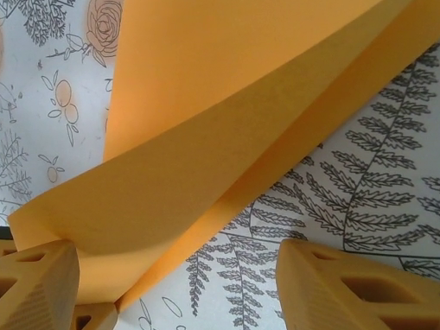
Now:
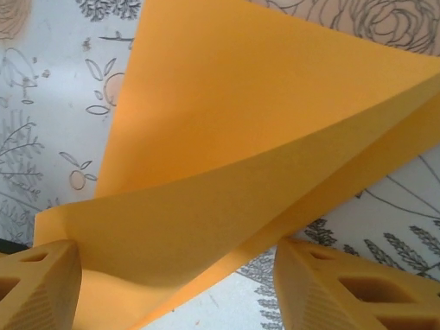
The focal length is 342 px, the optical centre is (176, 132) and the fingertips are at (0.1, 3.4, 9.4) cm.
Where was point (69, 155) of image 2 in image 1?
[44, 156]
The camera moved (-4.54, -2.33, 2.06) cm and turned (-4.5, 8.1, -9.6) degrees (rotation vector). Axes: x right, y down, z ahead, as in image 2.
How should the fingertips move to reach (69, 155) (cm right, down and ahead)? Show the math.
Match in image 1: (44, 156)
Lens distortion: small
With the camera's turn undone = (44, 156) rotated by (4.5, -8.1, 9.6) degrees = (-15, 102)
Disparity in x = -15 - 69 = -84 px
Pixels from centre = -15 - 176 = -191 px
Depth = (focal length × move right - pixels from centre × move ahead) / disparity = (342 × (-4.54) - (-191) × 2.06) / (-84) = (-1552.68 - (-393.46)) / (-84) = -1159.22 / (-84) = 13.8 cm
Right of the camera = (x - centre x) × depth / focal length = (69 - 176) × 13.8 / 342 = -4.3 cm
Down from the camera = (y - centre y) × depth / focal length = (155 - 132) × 13.8 / 342 = 0.9 cm
Offset = (right, down, depth) - fingertips = (-4.3, 0.9, 13.8) - (0.1, 3.4, 9.4) = (-4.4, -2.5, 4.4) cm
Would closing now pinch that exact spot? no
